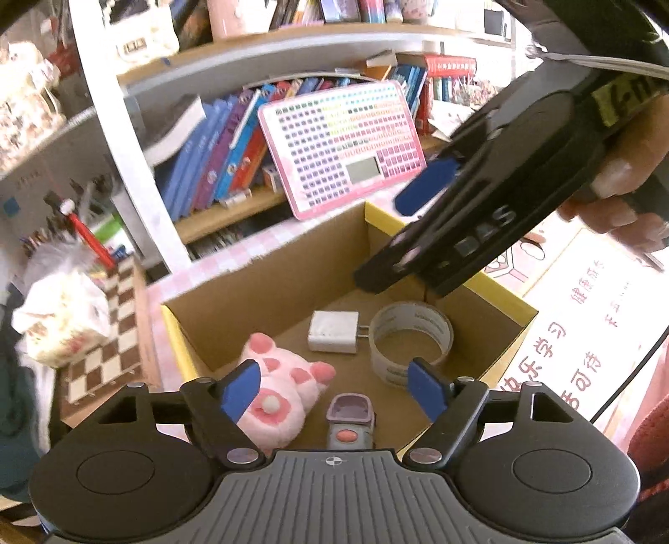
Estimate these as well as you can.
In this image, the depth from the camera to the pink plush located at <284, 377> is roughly 244 millimetres.
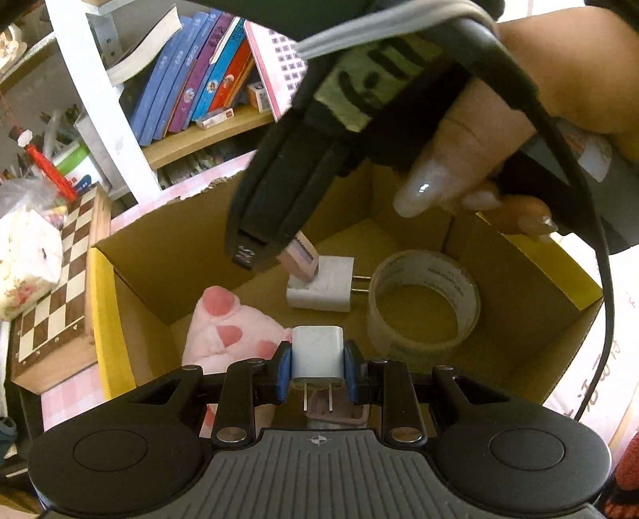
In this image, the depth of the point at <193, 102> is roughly 383 millimetres.
